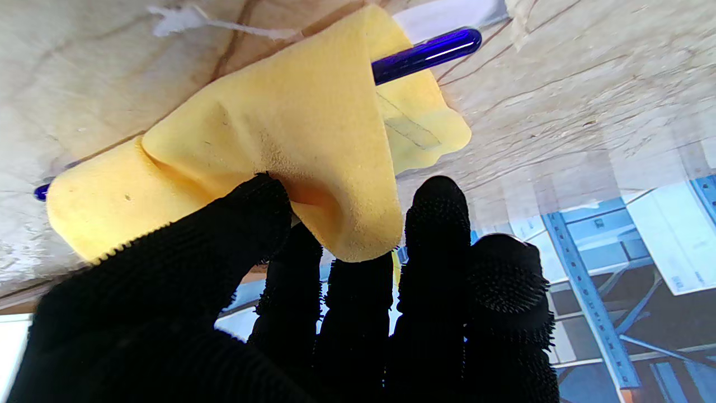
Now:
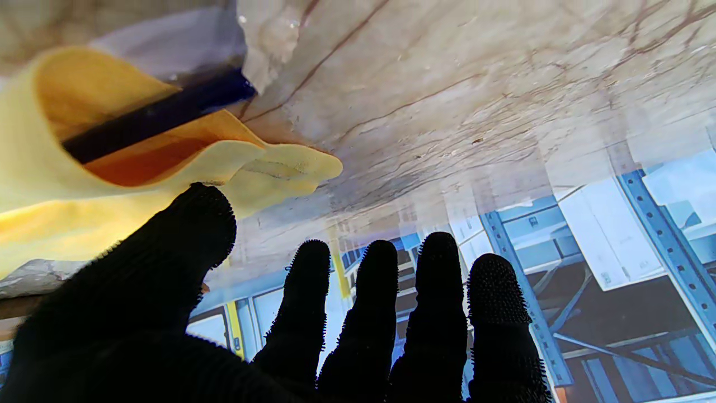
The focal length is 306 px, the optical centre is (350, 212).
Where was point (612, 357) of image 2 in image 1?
[683, 362]
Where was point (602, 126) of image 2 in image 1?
[700, 117]
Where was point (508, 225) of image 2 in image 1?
[571, 226]
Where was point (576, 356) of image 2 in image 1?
[645, 359]
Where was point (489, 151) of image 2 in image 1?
[592, 136]
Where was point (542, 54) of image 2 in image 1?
[682, 39]
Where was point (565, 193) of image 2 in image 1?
[634, 196]
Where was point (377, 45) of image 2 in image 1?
[567, 25]
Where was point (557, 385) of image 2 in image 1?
[623, 387]
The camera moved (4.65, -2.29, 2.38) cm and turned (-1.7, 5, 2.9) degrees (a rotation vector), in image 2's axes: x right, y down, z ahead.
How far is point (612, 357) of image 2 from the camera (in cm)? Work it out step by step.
In image 1: (683, 362)
Lens distortion: too large to triangulate
Estimated depth ≈ 30.2 cm
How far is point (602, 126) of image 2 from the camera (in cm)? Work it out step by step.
In image 1: (700, 117)
Lens distortion: too large to triangulate
Estimated depth ≈ 15.7 cm
